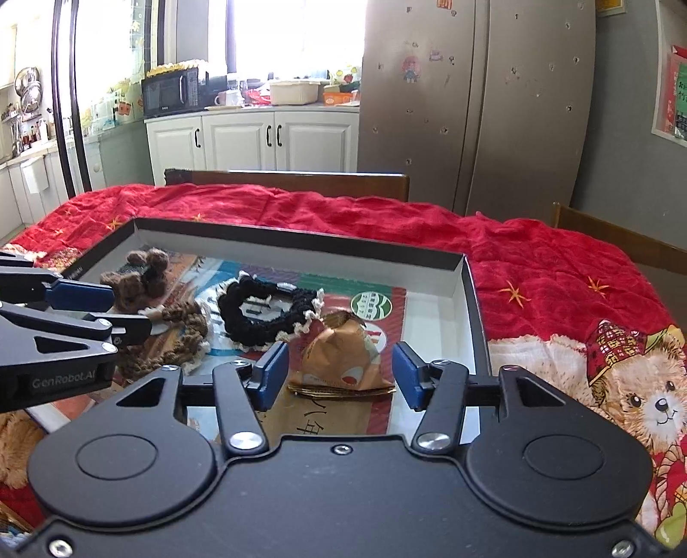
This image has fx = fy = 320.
Operator: Camera distance of the brown snack packet located at 343,356? A rough figure will do. Reply in plain English.
Robot: The brown snack packet located at 343,356 lies at roughly 5 inches from the camera.
Operator: Depth to the shallow black tray located at 300,236, please. A rough figure will do. Reply in plain English.
Robot: The range from the camera to the shallow black tray located at 300,236 is 10 inches.
Operator: Estimate the depth separation of the spot at pixel 177,118 relative to the brown braided scrunchie located at 180,330. A rough figure will do. Reply in plain English.
Robot: Subtracting the depth of the brown braided scrunchie located at 180,330 from that of the spot at pixel 177,118 gives 52 inches.
Operator: Compared to the spot at pixel 316,316, how much farther from the lens is the spot at pixel 505,198? A rough figure will do. Reply in plain English.
Robot: The distance from the camera to the spot at pixel 505,198 minus the distance to the spot at pixel 316,316 comes out to 37 inches.
